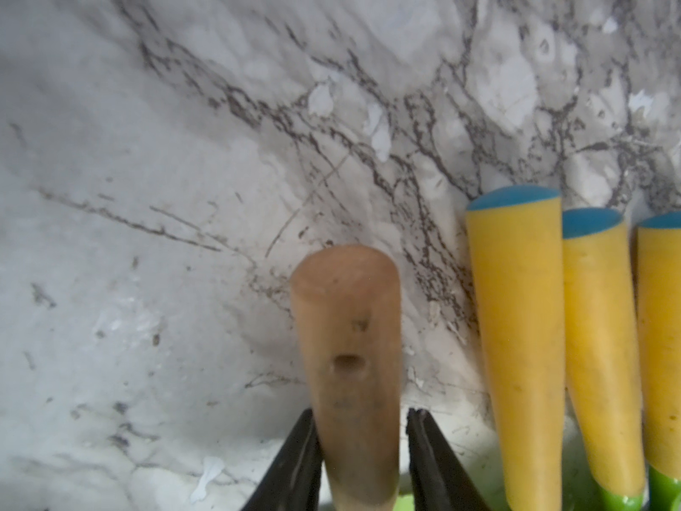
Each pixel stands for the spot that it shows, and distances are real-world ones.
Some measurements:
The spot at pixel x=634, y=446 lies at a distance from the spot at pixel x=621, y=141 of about 10.6 centimetres.
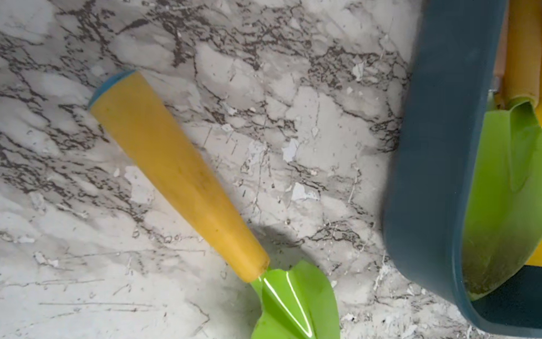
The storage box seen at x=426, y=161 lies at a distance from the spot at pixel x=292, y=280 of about 9.9 centimetres.
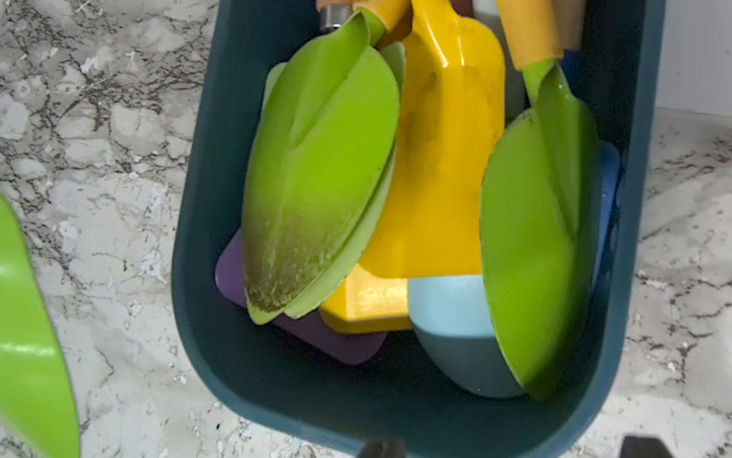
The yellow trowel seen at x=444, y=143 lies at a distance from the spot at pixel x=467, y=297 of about 5.4 centimetres.
